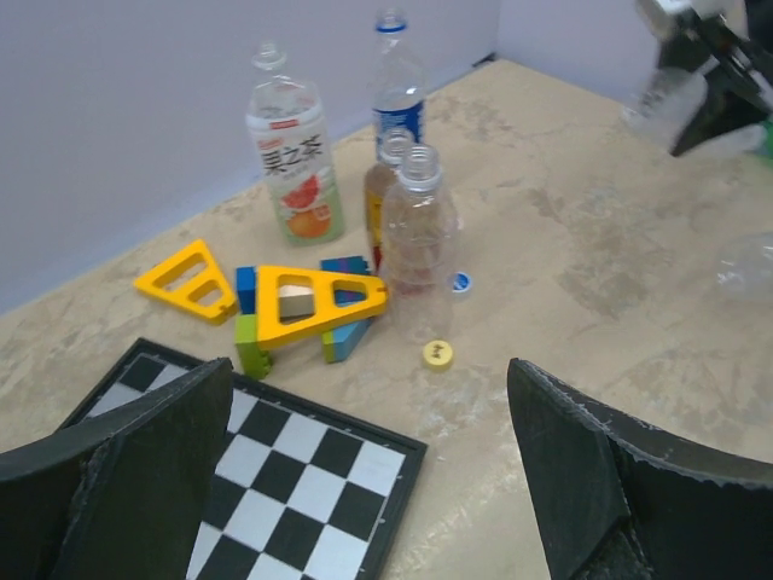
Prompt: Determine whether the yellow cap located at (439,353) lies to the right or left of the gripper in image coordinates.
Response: right

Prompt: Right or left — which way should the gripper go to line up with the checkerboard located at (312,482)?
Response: left

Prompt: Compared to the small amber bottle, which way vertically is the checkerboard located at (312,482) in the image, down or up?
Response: down

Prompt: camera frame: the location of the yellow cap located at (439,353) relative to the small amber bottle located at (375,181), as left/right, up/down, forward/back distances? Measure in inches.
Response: right 2.4, down 6.2, forward 1.5

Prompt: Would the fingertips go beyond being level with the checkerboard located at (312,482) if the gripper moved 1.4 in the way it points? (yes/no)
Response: No

